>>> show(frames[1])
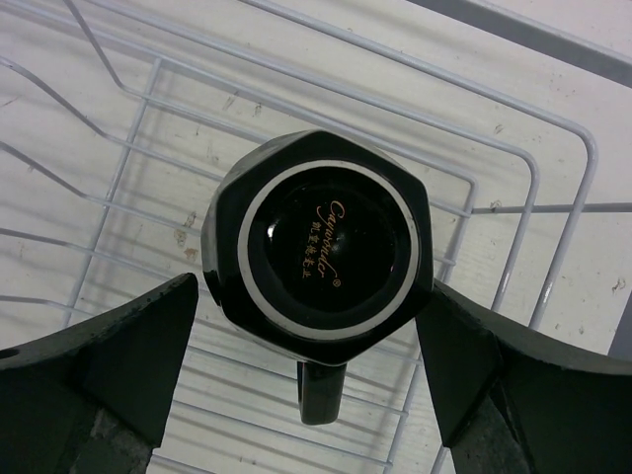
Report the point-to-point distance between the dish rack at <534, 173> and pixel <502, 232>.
Approximately 0.039 meters.
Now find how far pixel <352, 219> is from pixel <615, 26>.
Approximately 0.238 meters.
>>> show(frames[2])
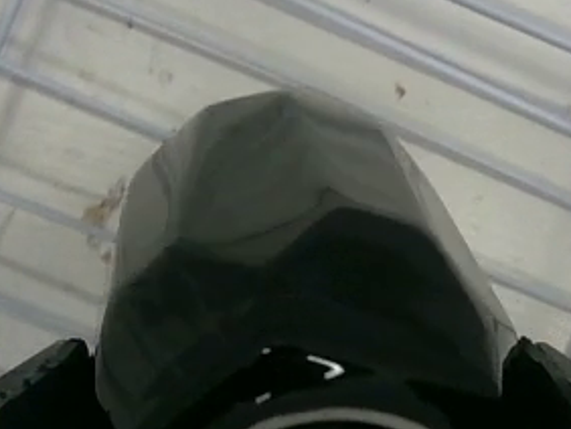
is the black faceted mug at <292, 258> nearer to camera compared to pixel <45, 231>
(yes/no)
Yes.
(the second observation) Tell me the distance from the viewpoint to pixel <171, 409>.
Approximately 0.108 meters.
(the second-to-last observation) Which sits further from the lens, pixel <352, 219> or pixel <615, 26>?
Pixel <615, 26>.
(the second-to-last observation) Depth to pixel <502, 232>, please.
Approximately 0.229 meters.
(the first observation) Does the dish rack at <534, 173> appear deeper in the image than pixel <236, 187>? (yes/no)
Yes.
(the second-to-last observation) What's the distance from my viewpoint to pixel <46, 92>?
Approximately 0.221 meters.
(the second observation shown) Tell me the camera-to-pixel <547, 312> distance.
Approximately 0.239 meters.
